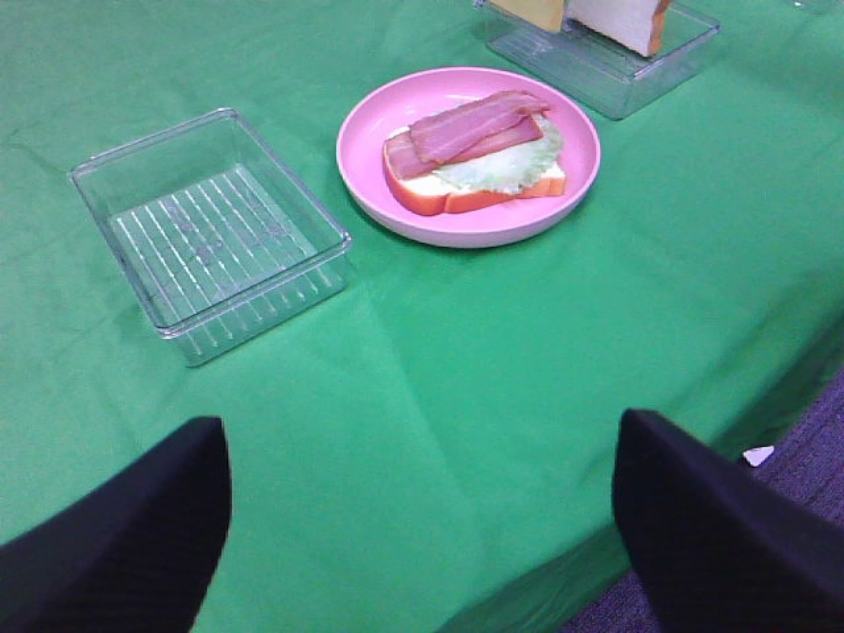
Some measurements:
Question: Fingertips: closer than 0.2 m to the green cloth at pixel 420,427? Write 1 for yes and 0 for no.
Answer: 0

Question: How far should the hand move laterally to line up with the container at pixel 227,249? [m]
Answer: Left 0.140 m

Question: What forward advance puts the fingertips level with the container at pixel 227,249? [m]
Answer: Approx. 0.372 m

